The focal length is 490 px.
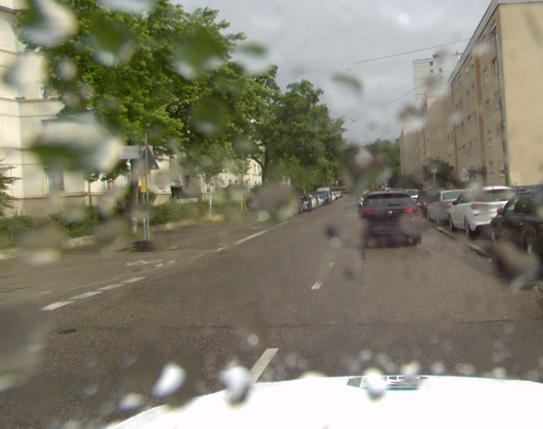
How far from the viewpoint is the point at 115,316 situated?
23.1 feet

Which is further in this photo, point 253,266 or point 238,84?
point 238,84

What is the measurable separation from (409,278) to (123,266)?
7204 millimetres

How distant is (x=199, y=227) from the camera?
28.6 metres

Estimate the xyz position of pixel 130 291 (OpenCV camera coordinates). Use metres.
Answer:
(-2.15, 1.20, 8.77)

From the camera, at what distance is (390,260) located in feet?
34.9

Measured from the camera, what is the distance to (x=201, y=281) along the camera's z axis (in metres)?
9.45

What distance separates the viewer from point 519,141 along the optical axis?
112 feet

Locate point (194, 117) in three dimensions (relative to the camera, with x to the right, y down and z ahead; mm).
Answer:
(-3134, -4201, 22650)

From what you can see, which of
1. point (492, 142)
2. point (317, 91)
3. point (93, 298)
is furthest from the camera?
point (317, 91)

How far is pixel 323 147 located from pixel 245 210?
9.26 m

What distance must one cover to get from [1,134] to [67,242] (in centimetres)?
1865

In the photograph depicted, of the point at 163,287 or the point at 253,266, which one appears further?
the point at 253,266

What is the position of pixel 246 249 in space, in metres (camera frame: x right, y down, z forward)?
(-0.57, 0.97, 14.67)

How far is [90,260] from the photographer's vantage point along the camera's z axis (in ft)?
46.7

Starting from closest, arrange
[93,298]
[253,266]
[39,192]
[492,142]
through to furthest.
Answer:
[93,298] → [253,266] → [39,192] → [492,142]

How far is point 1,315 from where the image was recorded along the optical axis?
791cm

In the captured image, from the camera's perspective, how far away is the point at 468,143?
52037mm

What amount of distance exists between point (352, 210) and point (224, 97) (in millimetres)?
9813

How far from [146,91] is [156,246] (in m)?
6.62

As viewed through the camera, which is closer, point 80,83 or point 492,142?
point 80,83

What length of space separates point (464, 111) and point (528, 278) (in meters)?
51.0

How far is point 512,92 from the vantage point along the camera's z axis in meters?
34.1
